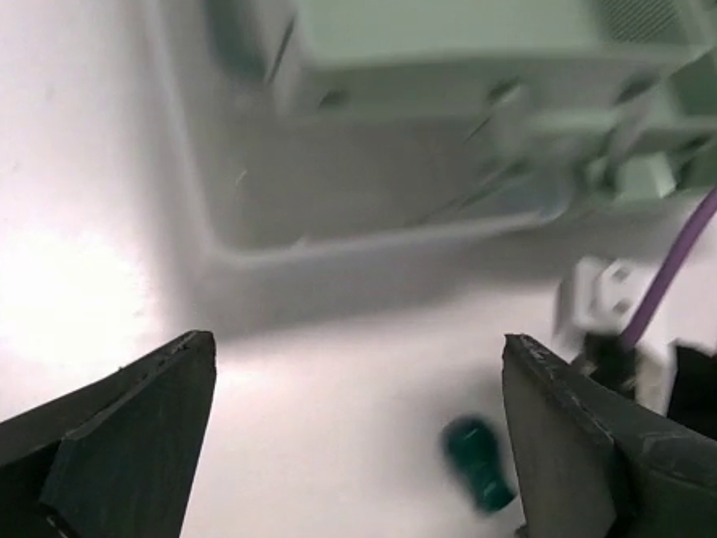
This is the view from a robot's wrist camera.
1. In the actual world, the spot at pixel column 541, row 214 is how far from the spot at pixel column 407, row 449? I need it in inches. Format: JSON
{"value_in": 6.7}
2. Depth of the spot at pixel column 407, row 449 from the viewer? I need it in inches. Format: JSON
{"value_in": 15.9}
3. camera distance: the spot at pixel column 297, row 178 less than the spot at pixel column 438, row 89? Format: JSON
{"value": false}
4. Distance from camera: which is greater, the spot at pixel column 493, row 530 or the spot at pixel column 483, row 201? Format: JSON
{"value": "spot at pixel column 493, row 530"}
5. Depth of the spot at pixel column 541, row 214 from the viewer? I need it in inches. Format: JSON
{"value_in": 14.1}
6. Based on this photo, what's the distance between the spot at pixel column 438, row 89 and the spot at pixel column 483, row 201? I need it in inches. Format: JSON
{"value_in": 4.5}
